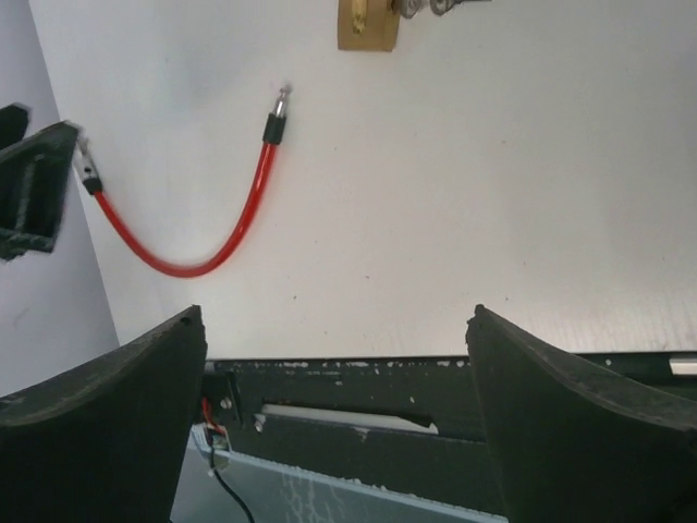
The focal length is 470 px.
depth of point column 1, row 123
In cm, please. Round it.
~35 centimeters
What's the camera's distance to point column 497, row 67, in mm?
~291 millimeters
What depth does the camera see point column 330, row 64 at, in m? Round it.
~0.38 meters
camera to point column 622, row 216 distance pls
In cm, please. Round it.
~26 centimeters
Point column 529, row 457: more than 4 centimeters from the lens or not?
yes
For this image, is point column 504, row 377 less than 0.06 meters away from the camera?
no
